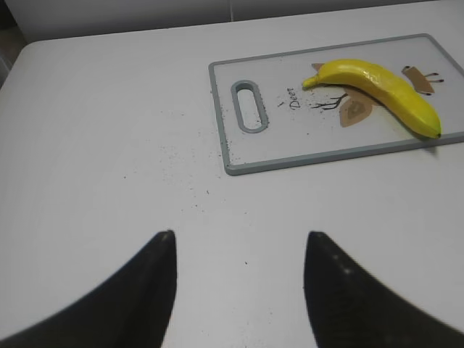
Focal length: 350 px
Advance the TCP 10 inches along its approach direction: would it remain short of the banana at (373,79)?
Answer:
yes
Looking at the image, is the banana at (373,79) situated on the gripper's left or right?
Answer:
right
